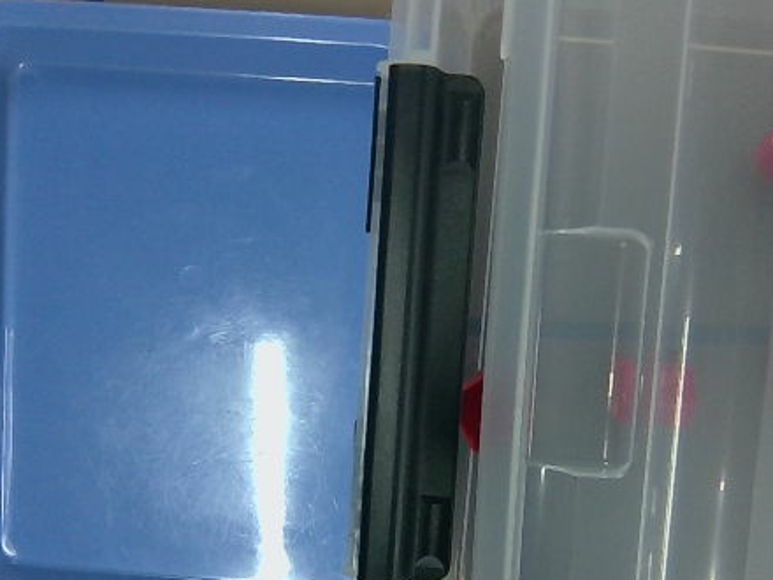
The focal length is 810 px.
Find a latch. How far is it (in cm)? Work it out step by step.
Location: (413, 326)
Opposite edges: (371, 323), (469, 328)
Size in the image = sqrt((469 - 371)^2 + (328 - 323)^2) = 98 px
Physical size: about 3.4 cm
Distance from the camera = focal length * physical size / size in the image = 810 * 3.4 / 98 = 28.1 cm
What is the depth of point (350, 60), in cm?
41.7
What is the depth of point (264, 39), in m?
0.410
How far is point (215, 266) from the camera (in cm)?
44.8
